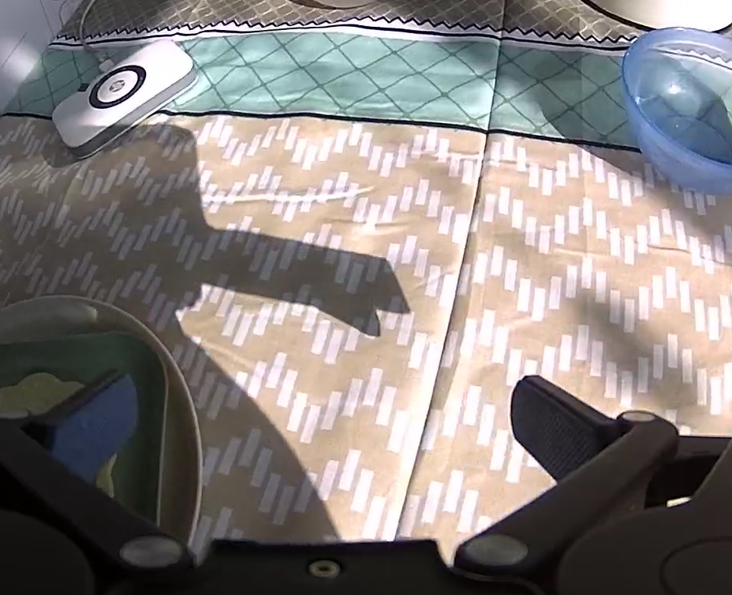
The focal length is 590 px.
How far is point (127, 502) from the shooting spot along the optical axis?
0.22 meters

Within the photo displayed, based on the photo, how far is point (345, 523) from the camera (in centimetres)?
21.7

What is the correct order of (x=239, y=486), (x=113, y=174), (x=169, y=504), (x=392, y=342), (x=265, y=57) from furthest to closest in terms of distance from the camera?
(x=265, y=57)
(x=113, y=174)
(x=392, y=342)
(x=239, y=486)
(x=169, y=504)

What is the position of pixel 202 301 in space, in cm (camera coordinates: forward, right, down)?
(27.6, -7.9, 0.3)

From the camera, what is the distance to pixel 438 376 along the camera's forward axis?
243 millimetres

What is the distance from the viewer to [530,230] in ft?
0.90

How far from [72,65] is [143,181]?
6.76 inches

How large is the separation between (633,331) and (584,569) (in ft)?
0.69

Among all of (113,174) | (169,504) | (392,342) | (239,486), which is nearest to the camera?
(169,504)

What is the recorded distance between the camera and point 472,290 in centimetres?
26.2

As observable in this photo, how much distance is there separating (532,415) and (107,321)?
205 mm

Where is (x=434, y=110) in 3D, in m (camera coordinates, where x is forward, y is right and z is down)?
(0.318, 0.039, -0.104)

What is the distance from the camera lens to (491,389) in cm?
23.7

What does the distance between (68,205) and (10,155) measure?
0.10m

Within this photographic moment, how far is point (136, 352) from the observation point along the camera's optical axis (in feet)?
0.81

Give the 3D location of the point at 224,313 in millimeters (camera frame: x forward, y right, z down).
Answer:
(271, -66, 8)

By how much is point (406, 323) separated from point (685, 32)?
228mm

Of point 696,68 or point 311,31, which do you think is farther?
point 311,31

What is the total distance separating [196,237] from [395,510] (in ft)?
0.56

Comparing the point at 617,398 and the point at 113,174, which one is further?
the point at 113,174

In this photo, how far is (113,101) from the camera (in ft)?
1.12

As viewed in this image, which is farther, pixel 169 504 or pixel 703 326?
pixel 703 326

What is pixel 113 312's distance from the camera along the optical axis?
10.02 inches
